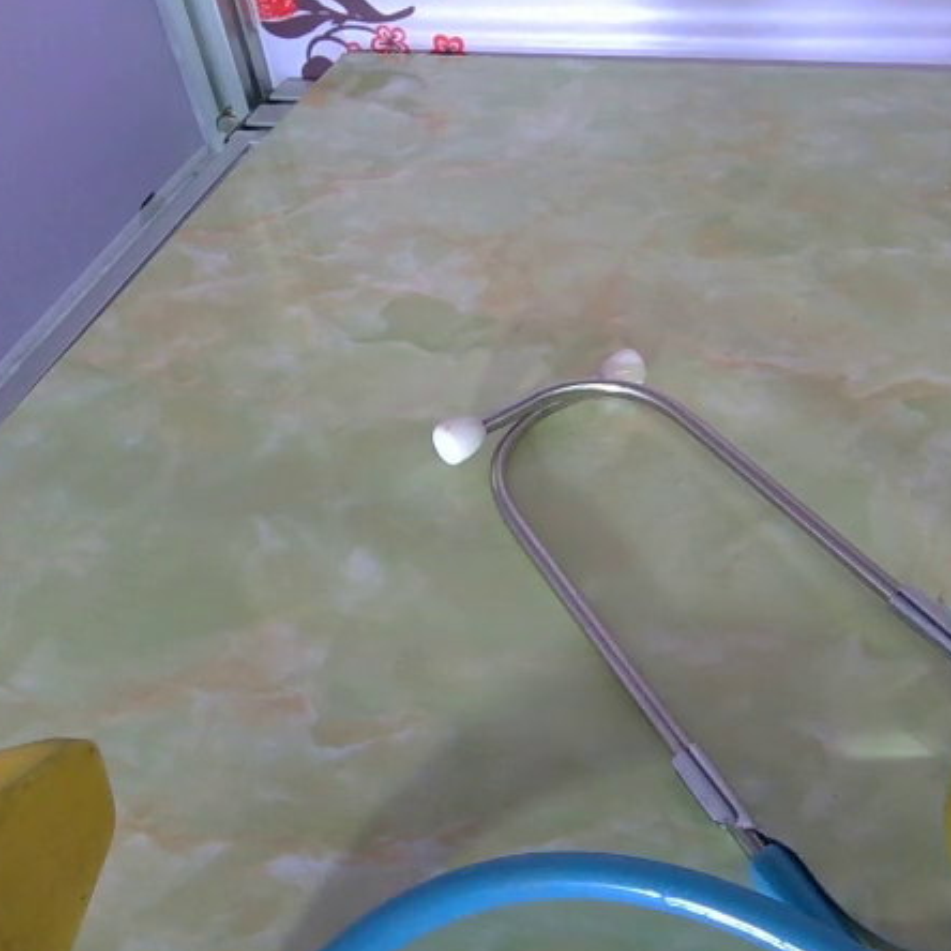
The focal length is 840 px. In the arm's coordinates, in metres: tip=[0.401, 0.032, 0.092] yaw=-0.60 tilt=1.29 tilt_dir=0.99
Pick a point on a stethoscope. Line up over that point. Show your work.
Stethoscope: at (508, 881)
Where the gripper would land: (548, 935)
Error right in the picture ≈ -0.006 m
Error up in the picture ≈ 0.005 m
Picture right, in the arm's axes = (cos(yaw), sin(yaw)) = (cos(-0.60), sin(-0.60)) = (0.825, -0.565)
Picture up, in the arm's axes = (-sin(yaw), cos(yaw)) = (0.565, 0.825)
Move = error right · picture right + error up · picture up = -0.006 · (0.825, -0.565) + 0.005 · (0.565, 0.825) = (-0.002, 0.008) m
New position = tip + move = (0.401, 0.032) + (-0.002, 0.008) = (0.399, 0.040) m
Length of the move = √((-0.002)² + 0.008²) = 0.008 m
Already lined up (within 0.02 m)? 0.008 < 0.02, so yes
